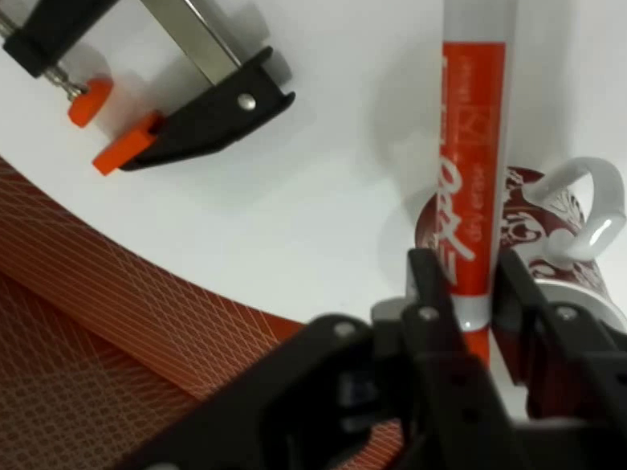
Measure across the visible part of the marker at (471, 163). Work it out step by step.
Real size ≈ 1.5 cm
Edge pixels: (440, 161), (501, 165)
Size in pixels = √((501 − 440)² + (165 − 161)²) = 61 px
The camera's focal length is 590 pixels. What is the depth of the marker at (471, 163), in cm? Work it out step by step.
Distance = focal length × real size ÷ size in pixels = 590 × 1.5 ÷ 61 = 14.5 cm
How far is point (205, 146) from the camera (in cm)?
29.0
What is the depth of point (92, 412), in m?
0.772
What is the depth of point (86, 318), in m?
0.808
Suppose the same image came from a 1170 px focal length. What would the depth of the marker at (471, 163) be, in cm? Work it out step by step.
Distance = focal length × real size ÷ size in pixels = 1170 × 1.5 ÷ 61 = 28.8 cm
